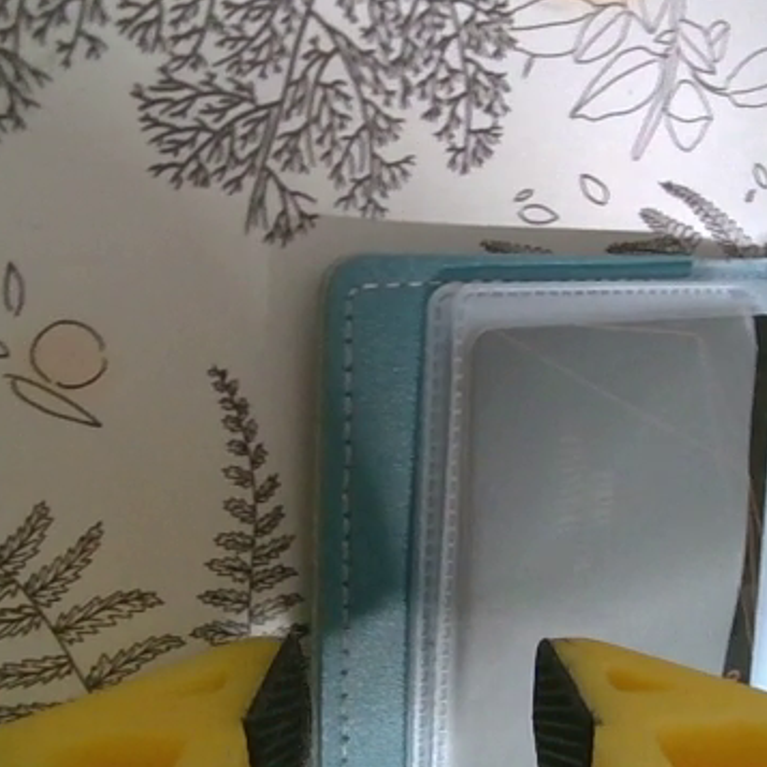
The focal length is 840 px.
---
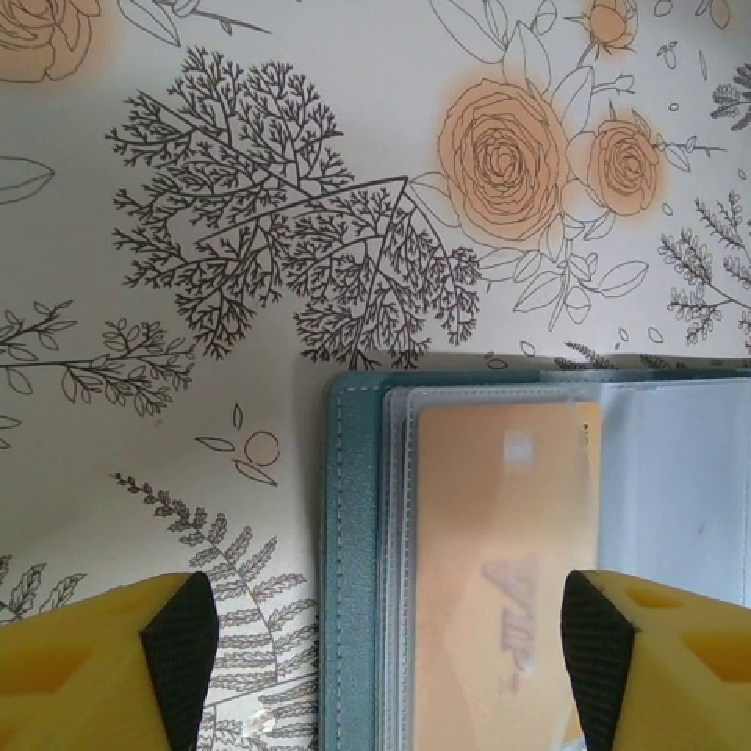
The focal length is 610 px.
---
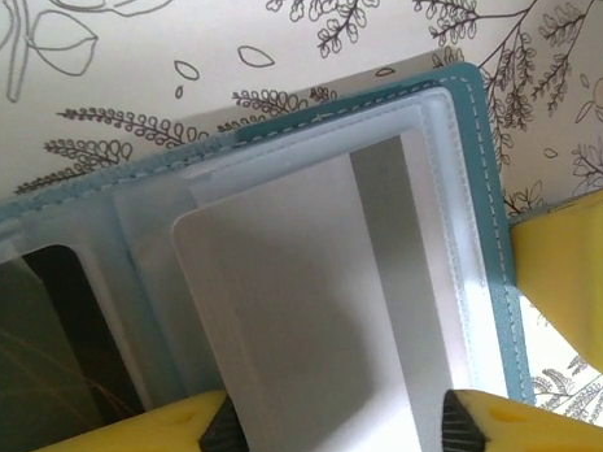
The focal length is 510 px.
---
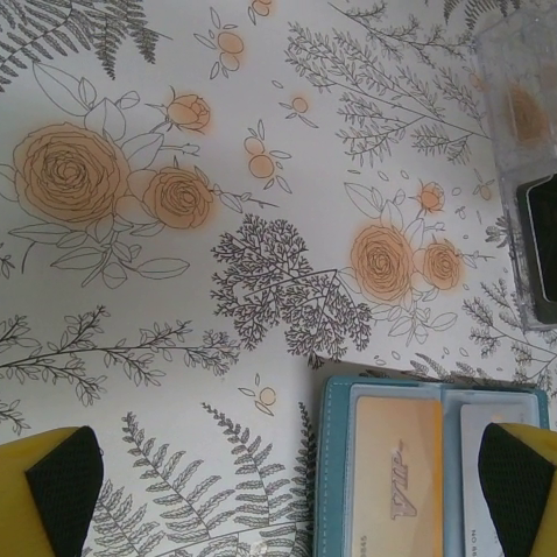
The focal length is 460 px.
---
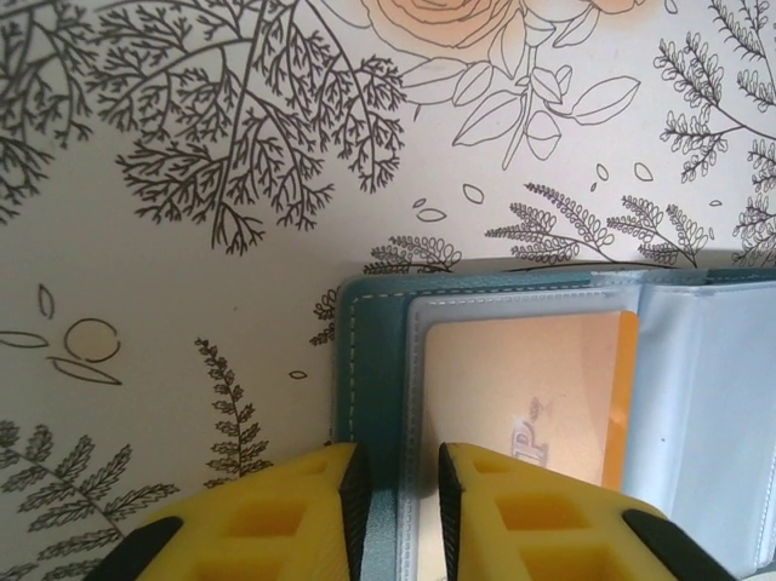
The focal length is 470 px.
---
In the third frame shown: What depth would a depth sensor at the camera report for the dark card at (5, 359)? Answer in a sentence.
The dark card at (5, 359) is at a depth of 7 centimeters.

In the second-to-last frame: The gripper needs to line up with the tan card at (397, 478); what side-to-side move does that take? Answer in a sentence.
The horizontal offset in the image from the tool tip to the tan card at (397, 478) is 5 centimeters to the right.

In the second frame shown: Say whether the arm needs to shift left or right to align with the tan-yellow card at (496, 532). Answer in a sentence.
With the gripper as reference, the tan-yellow card at (496, 532) sits to the right.

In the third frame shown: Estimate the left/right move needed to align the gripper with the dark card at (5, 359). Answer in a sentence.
Seen from the wrist camera, the dark card at (5, 359) is offset from the fingertips by 5 centimeters to the left.

